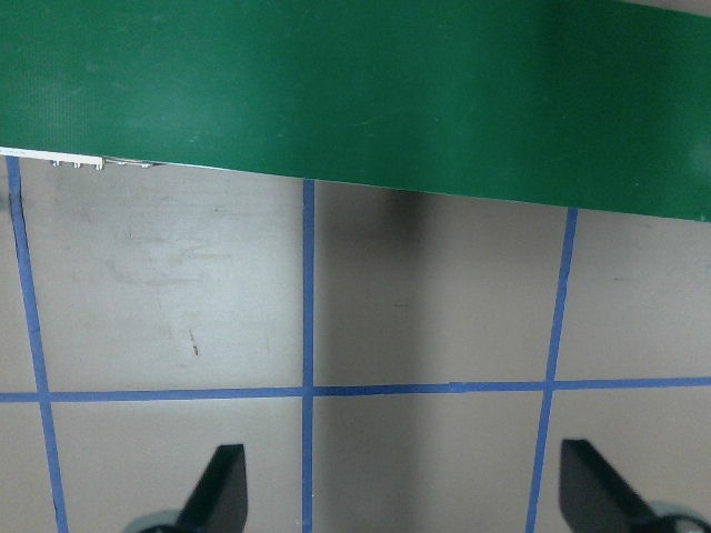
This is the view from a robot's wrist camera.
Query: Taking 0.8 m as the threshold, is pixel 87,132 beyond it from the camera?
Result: no
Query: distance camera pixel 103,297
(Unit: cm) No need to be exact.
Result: 45 cm
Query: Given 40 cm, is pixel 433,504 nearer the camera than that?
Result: no
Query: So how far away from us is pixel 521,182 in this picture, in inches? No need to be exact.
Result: 15 in
